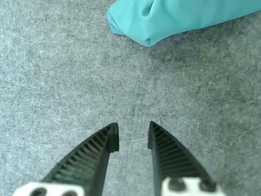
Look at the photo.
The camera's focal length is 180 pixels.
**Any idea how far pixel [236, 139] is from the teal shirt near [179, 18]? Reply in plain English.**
Estimated: 179 millimeters.

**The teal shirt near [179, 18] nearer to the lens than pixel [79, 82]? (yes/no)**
Yes

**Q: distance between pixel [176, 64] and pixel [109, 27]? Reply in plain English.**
Roughly 104 millimeters in a straight line.

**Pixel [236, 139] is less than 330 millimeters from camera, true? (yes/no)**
Yes

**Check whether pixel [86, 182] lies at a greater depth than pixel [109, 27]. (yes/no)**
No

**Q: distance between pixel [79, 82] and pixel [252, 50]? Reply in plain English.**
Around 238 millimeters.

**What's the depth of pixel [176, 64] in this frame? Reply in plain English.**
Approximately 252 millimeters.

